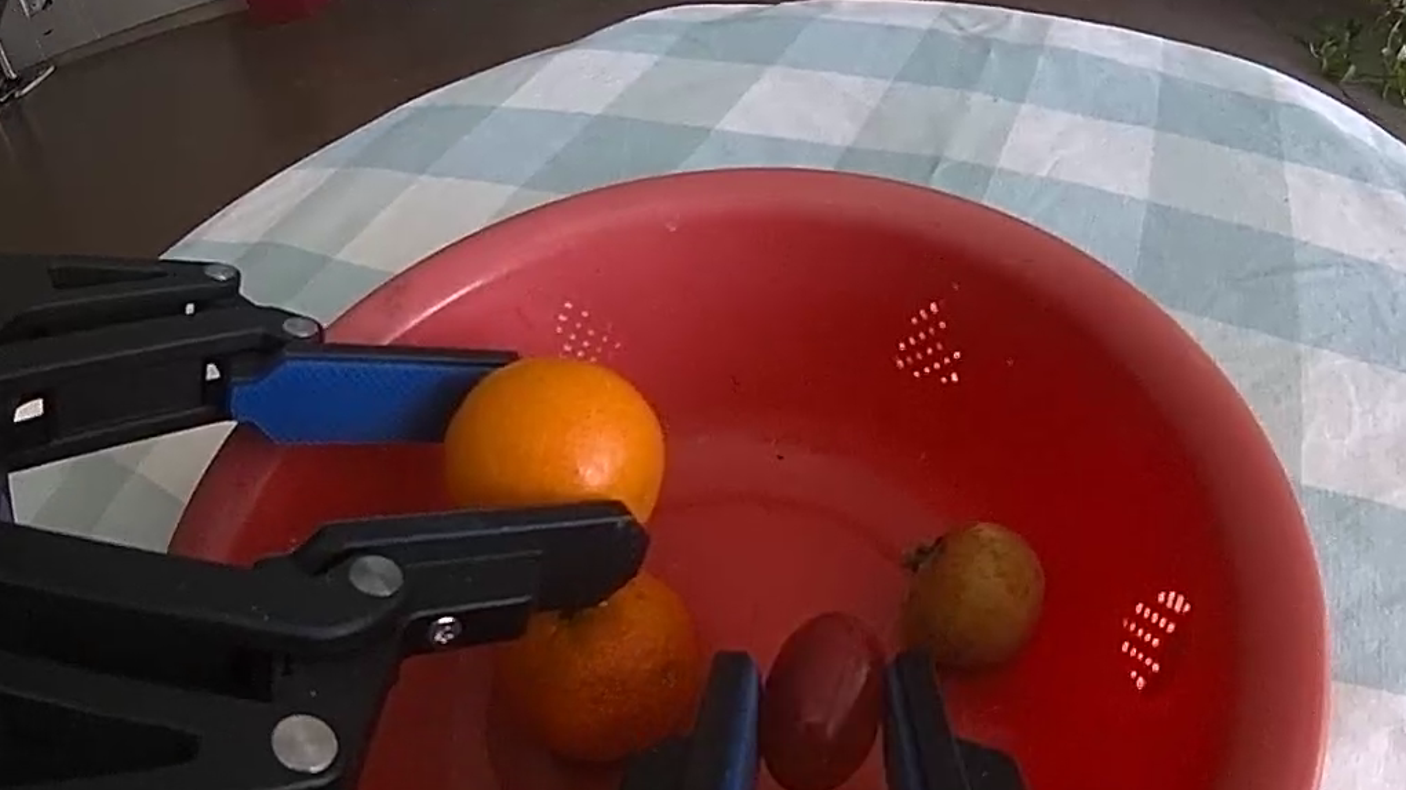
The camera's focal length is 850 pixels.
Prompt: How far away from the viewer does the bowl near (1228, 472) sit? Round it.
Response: 12cm.

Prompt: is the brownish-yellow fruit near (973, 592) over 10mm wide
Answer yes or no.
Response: Yes.

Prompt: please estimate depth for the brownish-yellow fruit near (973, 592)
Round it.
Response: 15cm.

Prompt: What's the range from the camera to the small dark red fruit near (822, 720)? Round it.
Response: 11cm.

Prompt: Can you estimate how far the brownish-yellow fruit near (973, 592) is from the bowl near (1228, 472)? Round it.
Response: 5cm.

